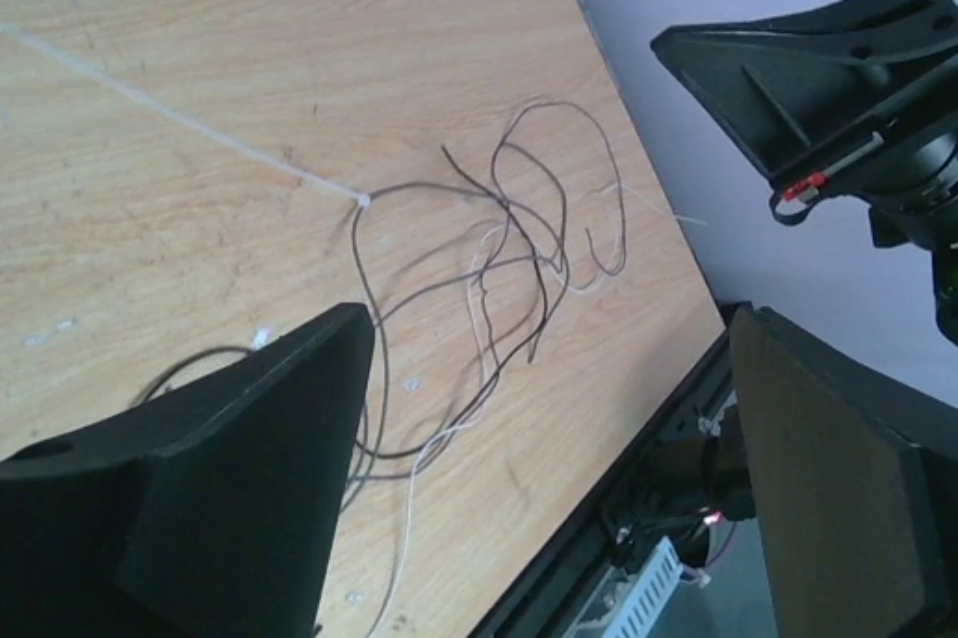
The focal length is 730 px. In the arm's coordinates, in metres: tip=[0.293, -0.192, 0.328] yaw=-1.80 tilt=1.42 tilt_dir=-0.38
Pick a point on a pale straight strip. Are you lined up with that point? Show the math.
Pale straight strip: at (15, 34)
Going straight down, the gripper lands at: (62, 488)
Error right in the picture ≈ -0.088 m
Error up in the picture ≈ 0.228 m
Picture right, in the arm's axes = (cos(yaw), sin(yaw)) = (cos(-1.80), sin(-1.80)) = (-0.227, -0.974)
Picture up, in the arm's axes = (-sin(yaw), cos(yaw)) = (0.974, -0.227)
Move = error right · picture right + error up · picture up = -0.088 · (-0.227, -0.974) + 0.228 · (0.974, -0.227) = (0.242, 0.034) m
Goal = tip + move = (0.293, -0.192) + (0.242, 0.034) = (0.535, -0.158) m
Distance to move = √(0.242² + 0.034²) = 0.244 m
Lined up (within 0.02 m)? 0.244 ≥ 0.02, so no
